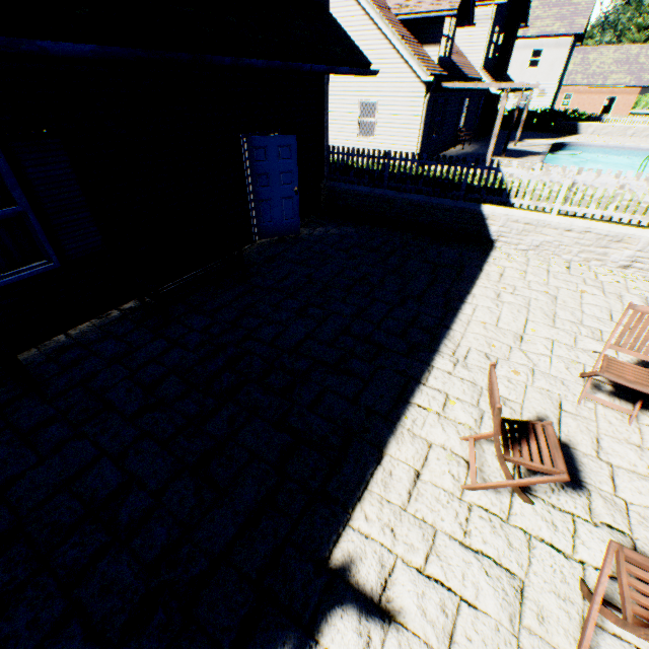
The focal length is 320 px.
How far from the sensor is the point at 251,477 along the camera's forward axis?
10.3 feet

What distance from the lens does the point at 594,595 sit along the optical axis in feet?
7.15

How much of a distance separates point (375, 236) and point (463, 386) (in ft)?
16.7

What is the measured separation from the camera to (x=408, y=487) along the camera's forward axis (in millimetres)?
3076

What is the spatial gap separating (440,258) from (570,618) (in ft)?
20.0

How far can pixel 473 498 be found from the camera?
3.00 m

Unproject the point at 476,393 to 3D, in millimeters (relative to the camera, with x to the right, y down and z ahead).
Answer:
(1876, 860, 4016)

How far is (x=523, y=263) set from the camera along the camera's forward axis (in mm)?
7016

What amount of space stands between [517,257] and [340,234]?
4134 millimetres

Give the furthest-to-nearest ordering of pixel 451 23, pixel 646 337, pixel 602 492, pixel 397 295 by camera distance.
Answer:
pixel 451 23
pixel 397 295
pixel 646 337
pixel 602 492

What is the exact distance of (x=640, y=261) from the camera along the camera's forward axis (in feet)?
21.2

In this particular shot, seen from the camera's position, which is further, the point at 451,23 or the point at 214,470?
the point at 451,23

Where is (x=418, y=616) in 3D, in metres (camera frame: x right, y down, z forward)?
(0.67, 2.09, 2.33)

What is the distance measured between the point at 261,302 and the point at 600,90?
61860 mm

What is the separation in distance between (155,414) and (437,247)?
21.9ft

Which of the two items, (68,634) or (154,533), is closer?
(68,634)

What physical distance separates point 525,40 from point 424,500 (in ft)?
145

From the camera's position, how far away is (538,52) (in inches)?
1319

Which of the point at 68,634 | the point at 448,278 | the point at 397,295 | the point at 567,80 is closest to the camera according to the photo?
the point at 68,634

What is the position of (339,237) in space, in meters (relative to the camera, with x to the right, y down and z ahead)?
(0.37, -2.17, 8.13)

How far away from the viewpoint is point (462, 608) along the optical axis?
236cm

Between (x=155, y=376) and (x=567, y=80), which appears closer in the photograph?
(x=155, y=376)

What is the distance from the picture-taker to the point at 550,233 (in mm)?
7035
